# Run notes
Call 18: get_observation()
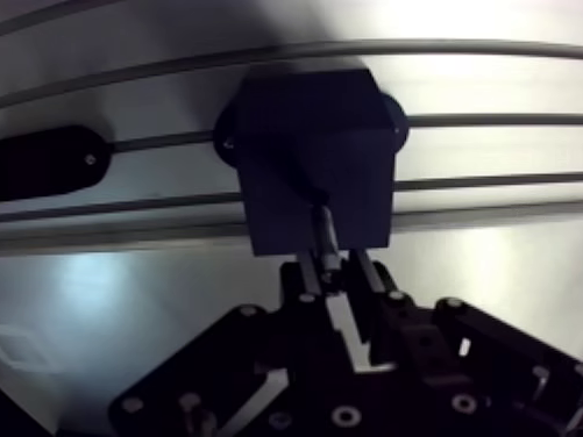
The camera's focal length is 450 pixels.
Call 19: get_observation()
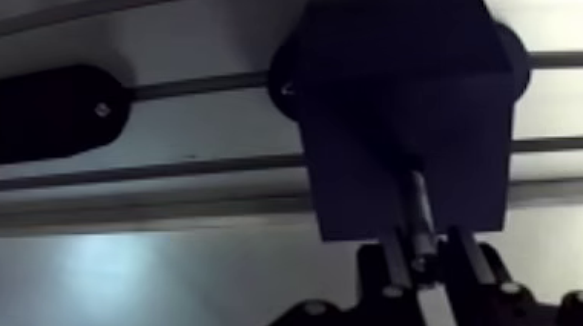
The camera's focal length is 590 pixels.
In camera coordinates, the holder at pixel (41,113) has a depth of twenty-eight centimetres.
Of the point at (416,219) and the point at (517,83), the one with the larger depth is the point at (517,83).
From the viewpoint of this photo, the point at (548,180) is twenty-nine centimetres away.
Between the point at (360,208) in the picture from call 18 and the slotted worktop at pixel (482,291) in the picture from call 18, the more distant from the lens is the slotted worktop at pixel (482,291) in the picture from call 18.
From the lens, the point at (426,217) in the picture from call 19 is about eighteen centimetres away.
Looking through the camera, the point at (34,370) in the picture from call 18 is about forty-six centimetres away.
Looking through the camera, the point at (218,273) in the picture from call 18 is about thirty-four centimetres away.
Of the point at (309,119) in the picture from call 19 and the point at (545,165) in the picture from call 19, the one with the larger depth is the point at (545,165) in the picture from call 19.
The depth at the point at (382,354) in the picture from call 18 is thirteen centimetres.
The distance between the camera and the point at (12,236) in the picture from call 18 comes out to thirty-three centimetres.
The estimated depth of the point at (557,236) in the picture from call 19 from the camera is thirty-one centimetres.
